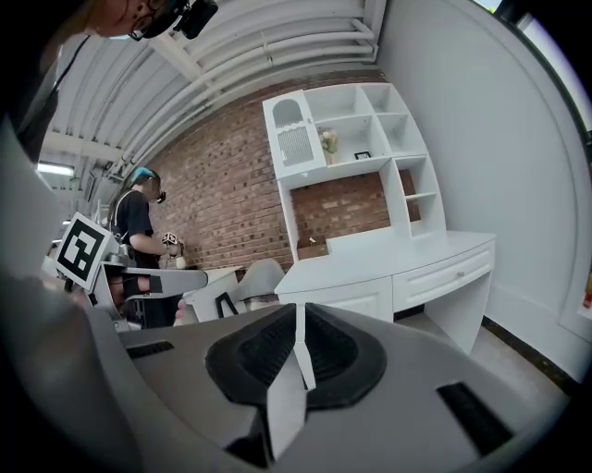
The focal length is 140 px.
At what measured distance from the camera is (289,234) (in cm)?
80.9

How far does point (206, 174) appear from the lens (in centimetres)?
123.8

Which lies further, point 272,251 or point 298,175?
point 272,251

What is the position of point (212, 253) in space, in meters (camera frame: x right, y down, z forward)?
(-0.862, 0.190, 1.290)

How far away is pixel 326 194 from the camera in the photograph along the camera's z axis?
3.417 ft

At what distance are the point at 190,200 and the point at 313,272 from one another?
1.541m

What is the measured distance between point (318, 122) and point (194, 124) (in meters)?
1.658

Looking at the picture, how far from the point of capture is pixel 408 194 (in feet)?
2.921

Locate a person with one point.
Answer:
[139, 231]

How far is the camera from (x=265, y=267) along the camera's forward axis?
1044 mm

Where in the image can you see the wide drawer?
(452, 271)

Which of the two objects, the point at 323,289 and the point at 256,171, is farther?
the point at 256,171

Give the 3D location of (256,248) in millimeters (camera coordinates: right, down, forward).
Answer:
(-355, 115, 1198)

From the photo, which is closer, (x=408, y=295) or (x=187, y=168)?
(x=408, y=295)

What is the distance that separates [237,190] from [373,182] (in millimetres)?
1159

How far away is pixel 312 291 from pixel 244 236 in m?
0.940

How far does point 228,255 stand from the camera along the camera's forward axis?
1.256 meters

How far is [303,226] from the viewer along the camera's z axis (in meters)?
1.092

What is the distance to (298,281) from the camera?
522 millimetres
